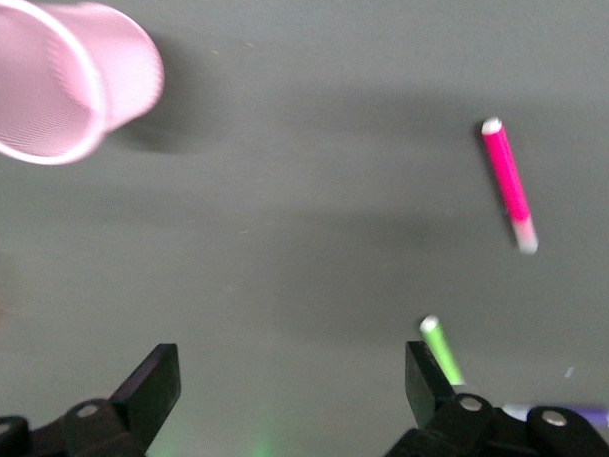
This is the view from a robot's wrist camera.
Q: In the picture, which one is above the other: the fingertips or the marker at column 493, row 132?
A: The marker at column 493, row 132
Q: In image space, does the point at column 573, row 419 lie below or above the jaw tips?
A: Below
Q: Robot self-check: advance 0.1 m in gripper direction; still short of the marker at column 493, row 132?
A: Yes
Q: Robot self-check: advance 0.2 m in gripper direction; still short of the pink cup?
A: No
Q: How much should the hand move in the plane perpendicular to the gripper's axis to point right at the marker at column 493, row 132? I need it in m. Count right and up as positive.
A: (0.150, 0.120)
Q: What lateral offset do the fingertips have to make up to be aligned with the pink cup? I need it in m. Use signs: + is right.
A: -0.186
